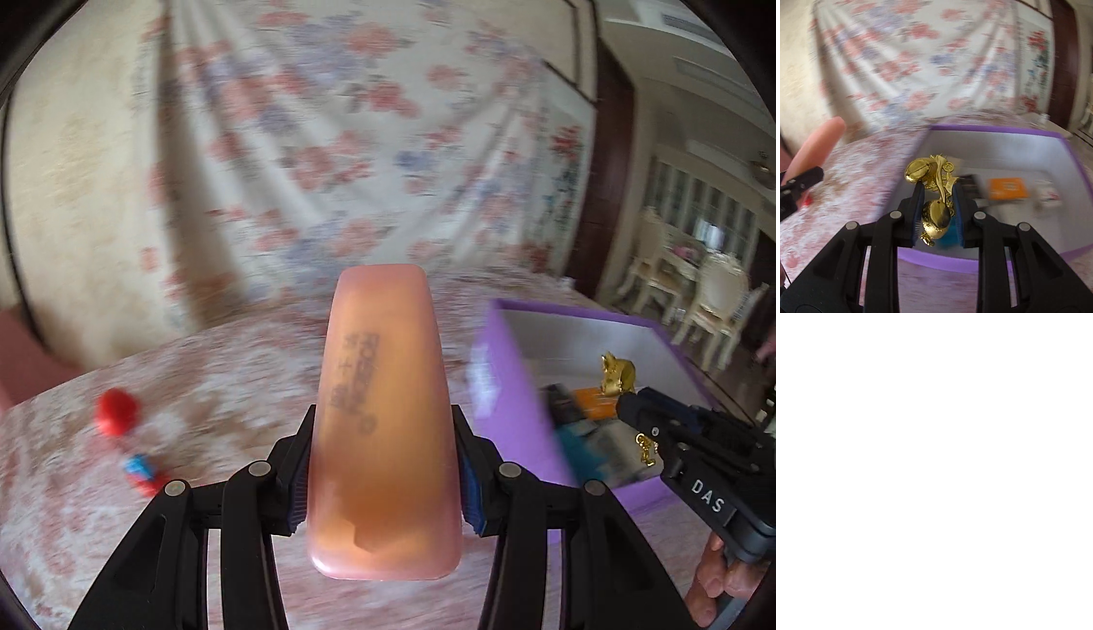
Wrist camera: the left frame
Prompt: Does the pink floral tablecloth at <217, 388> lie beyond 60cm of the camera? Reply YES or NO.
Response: NO

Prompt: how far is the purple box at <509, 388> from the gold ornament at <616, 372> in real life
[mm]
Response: Approximately 111mm

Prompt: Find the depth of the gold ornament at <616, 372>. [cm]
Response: Approximately 14cm

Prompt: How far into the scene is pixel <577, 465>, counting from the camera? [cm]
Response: Approximately 21cm

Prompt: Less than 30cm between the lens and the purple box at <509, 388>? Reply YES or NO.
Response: YES

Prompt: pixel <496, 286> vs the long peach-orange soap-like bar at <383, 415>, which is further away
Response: Pixel <496, 286>

